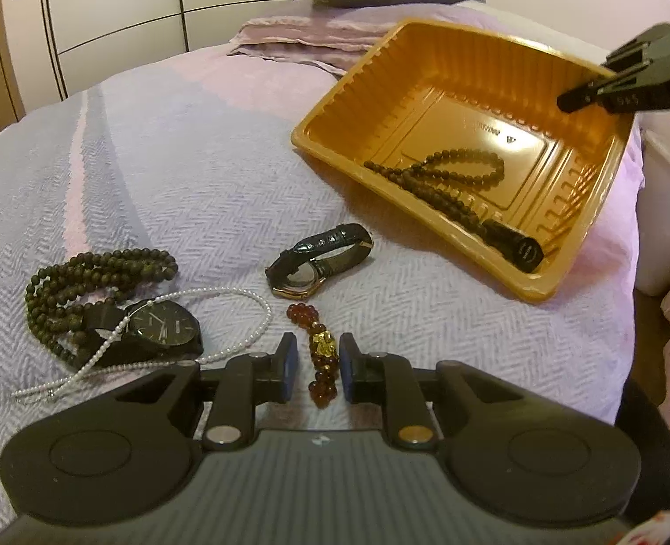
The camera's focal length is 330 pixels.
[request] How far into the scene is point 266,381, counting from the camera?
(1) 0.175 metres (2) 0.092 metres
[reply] (2) 0.092 metres
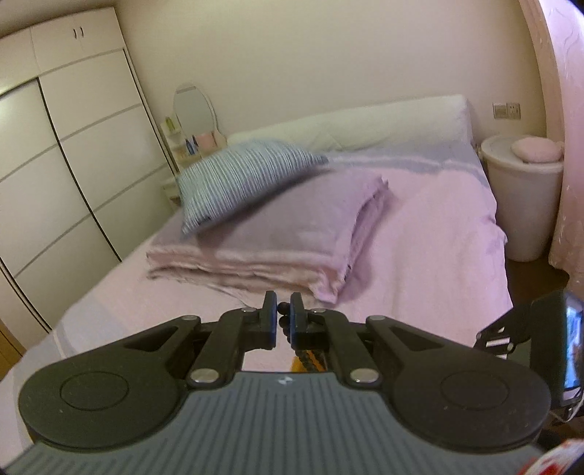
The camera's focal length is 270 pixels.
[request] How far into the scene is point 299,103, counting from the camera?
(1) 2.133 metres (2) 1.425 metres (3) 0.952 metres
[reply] (2) 1.425 metres
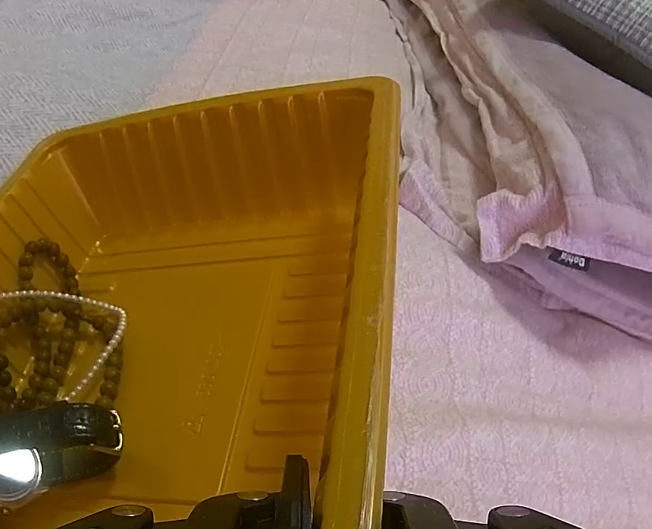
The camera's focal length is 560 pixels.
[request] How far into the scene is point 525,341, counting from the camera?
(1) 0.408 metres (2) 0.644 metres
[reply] (1) 0.408 metres
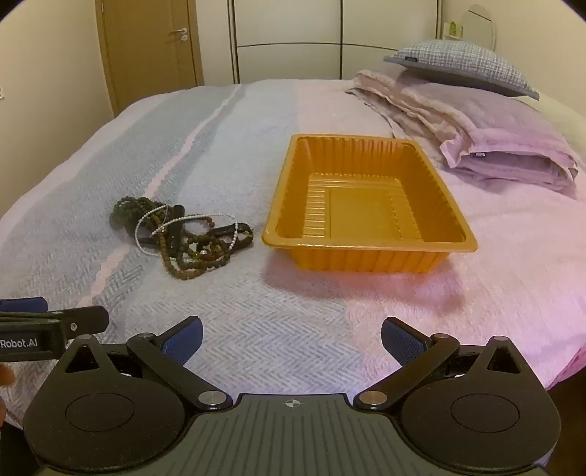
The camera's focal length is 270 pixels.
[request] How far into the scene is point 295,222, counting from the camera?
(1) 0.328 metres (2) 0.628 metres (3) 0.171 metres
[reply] (1) 0.328 metres
